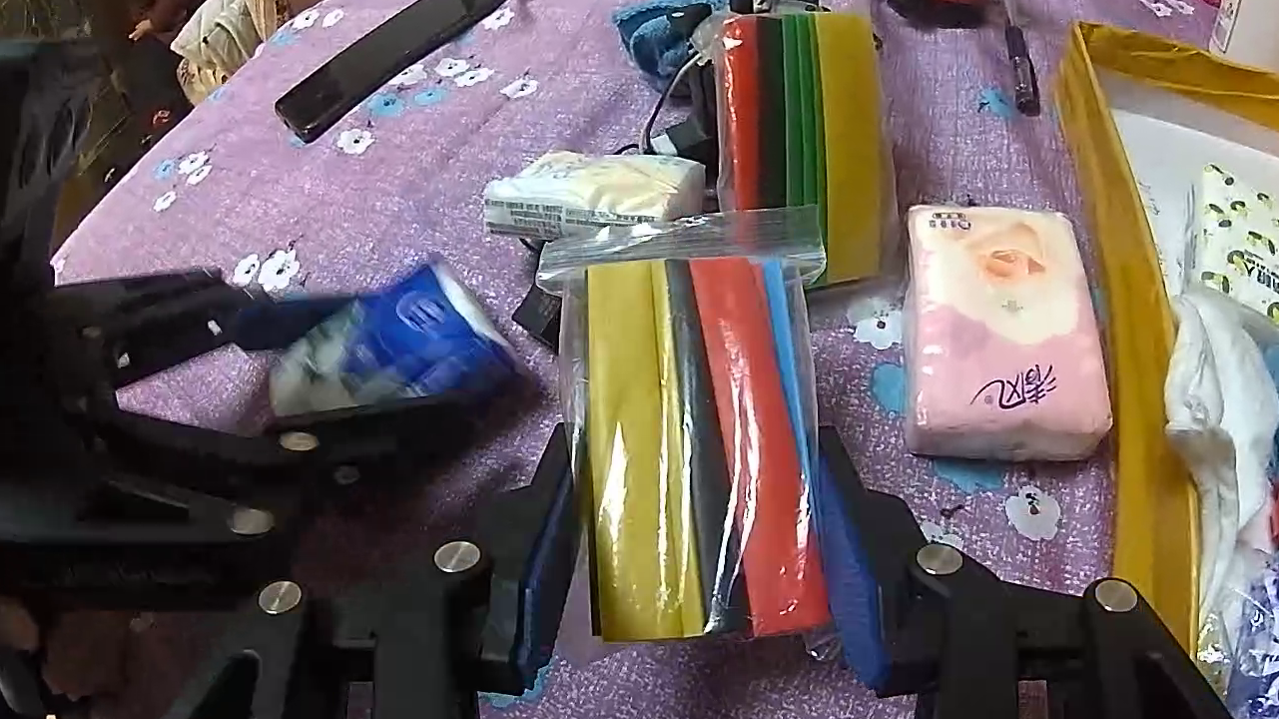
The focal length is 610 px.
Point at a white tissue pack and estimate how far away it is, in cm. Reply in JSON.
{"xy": [591, 195], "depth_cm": 18.3}
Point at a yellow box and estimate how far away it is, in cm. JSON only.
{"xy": [1100, 150], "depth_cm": 17.6}
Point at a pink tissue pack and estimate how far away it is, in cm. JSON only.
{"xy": [1000, 330], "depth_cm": 14.6}
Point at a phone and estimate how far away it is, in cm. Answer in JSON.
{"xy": [391, 60], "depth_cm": 31.9}
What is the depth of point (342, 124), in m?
0.285
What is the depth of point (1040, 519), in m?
0.134
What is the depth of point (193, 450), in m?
0.093
